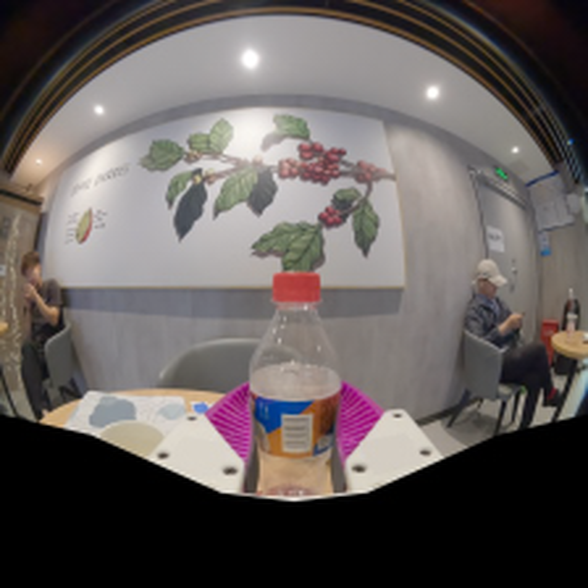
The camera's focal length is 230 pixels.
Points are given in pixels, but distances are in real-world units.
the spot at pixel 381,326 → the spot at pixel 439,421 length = 1.10 metres
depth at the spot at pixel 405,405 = 1.32 metres
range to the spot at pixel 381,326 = 1.28 metres
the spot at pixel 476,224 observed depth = 1.34 metres
